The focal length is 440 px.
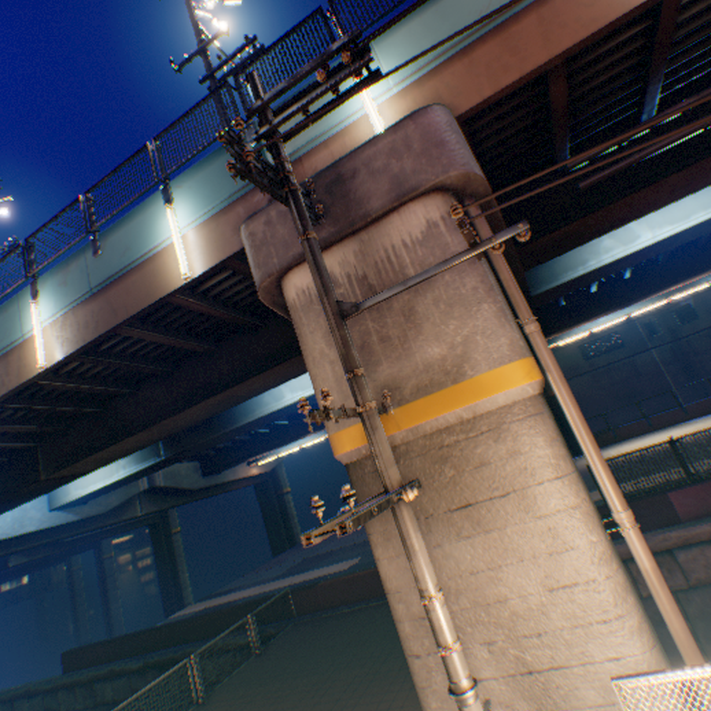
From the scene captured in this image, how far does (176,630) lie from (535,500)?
1963 centimetres

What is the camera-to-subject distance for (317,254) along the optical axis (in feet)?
17.2

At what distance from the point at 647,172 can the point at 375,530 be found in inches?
353

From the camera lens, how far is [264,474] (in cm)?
4303

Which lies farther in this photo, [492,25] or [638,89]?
[638,89]

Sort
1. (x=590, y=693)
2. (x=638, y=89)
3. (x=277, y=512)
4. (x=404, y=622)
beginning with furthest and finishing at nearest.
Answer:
(x=277, y=512) > (x=638, y=89) > (x=404, y=622) > (x=590, y=693)

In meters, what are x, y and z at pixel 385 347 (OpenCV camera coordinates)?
(0.44, -0.14, 6.61)

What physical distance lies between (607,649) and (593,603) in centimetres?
48

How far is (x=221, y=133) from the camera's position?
5053mm

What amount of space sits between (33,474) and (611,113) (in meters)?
21.0

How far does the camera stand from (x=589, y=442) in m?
5.85

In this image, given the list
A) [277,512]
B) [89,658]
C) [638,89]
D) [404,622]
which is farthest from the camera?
[277,512]

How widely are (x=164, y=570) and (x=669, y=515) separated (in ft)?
160

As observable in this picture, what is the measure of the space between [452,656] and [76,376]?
12.7 metres

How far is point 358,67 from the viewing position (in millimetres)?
5106

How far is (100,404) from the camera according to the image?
1528 cm

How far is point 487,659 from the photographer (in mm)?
5779

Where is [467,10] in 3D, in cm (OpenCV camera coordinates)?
(195, -603, 723)

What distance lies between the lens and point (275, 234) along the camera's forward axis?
24.8 ft

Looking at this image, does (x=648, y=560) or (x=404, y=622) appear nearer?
(x=648, y=560)

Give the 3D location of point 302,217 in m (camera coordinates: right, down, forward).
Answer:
(-0.66, -1.73, 5.36)

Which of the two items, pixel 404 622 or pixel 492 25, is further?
pixel 492 25

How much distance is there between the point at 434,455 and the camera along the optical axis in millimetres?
6245
